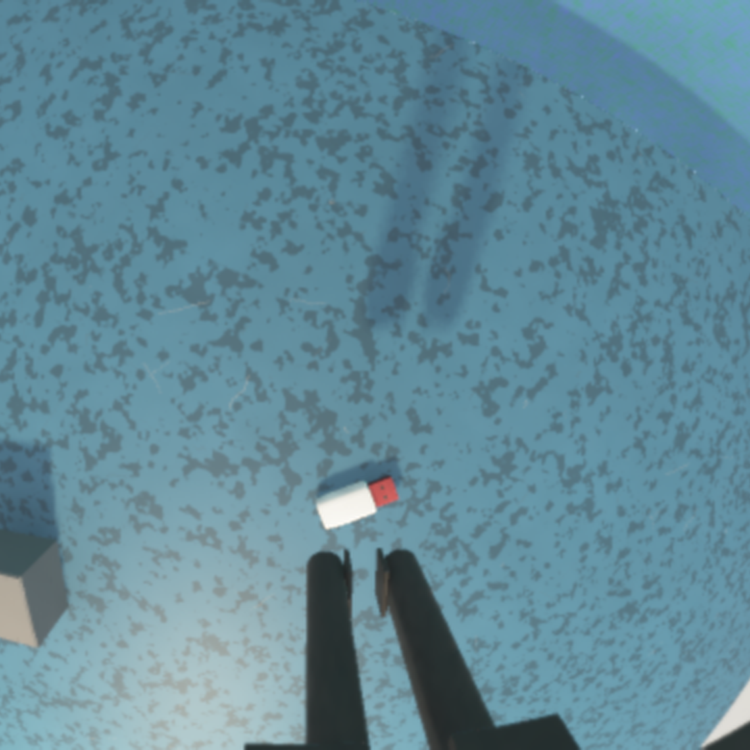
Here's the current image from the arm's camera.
Which vertical way does the arm shift, in its camera's picture, to aim straight at the block located at [13, 586]?
=> It's down.
Which vertical way does the arm shift, in its camera's picture, to aim straight at the spot at pixel [228, 223]?
=> Up, as the camera sees it.
To point the jaws dead-on at the spot at pixel [142, 490], how much should they move horizontally and vertically in the gripper's frame?
=> 0.100 metres to the left and 0.007 metres up, roughly.
Along the approach axis, how far is the plug located at [355, 501] ahead of the jaws?
=> Around 0.057 metres forward.
Would the hand remain short of the block located at [13, 586] following a 0.04 metres forward move along its axis? (Y/N)
=> N
